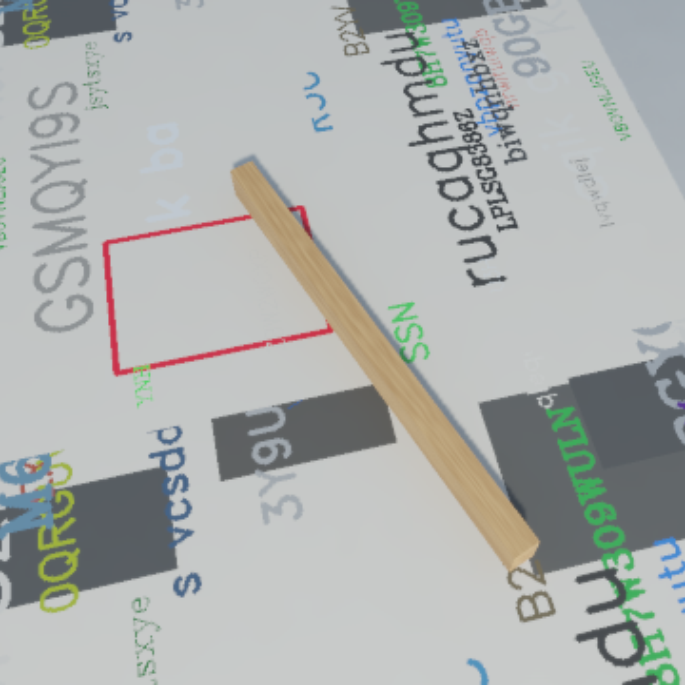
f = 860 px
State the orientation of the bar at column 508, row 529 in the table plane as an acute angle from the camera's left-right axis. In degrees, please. 59
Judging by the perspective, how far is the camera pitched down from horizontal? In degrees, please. 59
